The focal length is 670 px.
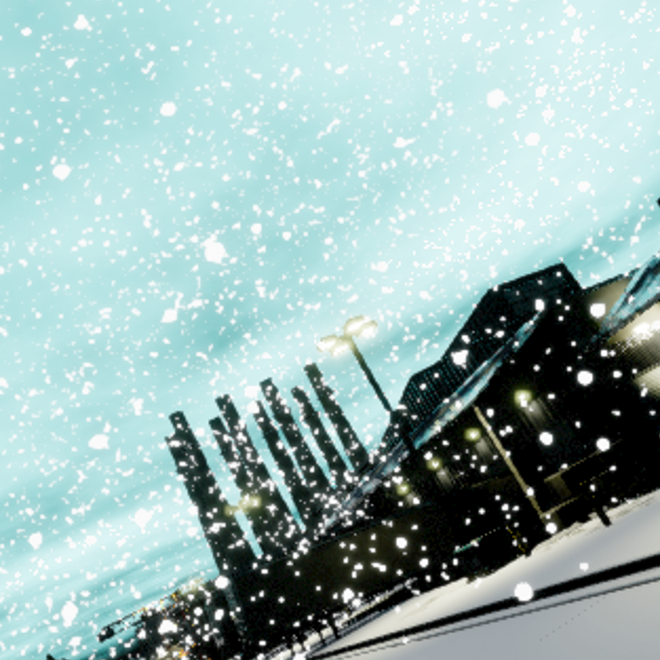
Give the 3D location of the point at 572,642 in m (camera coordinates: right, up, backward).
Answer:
(3.12, -4.07, -8.64)

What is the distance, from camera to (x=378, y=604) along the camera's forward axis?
42105 millimetres

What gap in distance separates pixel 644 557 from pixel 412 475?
1322 inches

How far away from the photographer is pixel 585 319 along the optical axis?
2933cm

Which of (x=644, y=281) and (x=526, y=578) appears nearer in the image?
(x=526, y=578)

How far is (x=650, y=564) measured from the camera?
10137 mm

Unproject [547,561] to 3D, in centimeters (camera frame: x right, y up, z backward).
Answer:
(521, -568, -1623)

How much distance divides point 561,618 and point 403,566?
813 inches

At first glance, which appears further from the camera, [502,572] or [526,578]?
[502,572]

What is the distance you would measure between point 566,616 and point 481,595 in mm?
6403

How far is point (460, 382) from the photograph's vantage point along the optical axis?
118 feet

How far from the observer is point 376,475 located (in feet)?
129

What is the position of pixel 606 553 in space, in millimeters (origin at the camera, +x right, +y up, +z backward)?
(5133, -4241, -12619)

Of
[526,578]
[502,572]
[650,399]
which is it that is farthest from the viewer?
[650,399]

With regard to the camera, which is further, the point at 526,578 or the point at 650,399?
the point at 650,399

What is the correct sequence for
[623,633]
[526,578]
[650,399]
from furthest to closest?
[650,399], [526,578], [623,633]

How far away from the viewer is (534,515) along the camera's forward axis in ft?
109

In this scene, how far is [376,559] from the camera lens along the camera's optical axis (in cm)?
2986

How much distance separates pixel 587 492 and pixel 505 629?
6.33 m

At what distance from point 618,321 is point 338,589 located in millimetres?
15970

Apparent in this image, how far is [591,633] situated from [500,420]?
85.7 feet

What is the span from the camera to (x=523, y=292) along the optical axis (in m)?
33.6

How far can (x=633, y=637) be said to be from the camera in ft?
24.4
